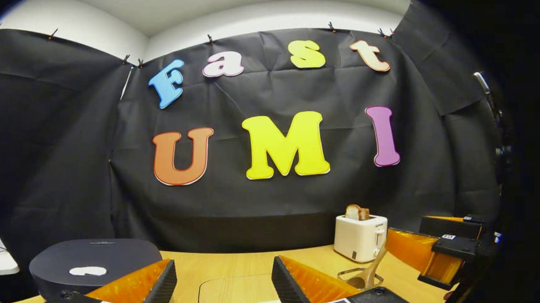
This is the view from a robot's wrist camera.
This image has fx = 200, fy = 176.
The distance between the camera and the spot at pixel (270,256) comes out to 62.0 cm.
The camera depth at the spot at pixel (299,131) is 74.7 cm.
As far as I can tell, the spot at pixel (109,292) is 5.0 cm from the camera.
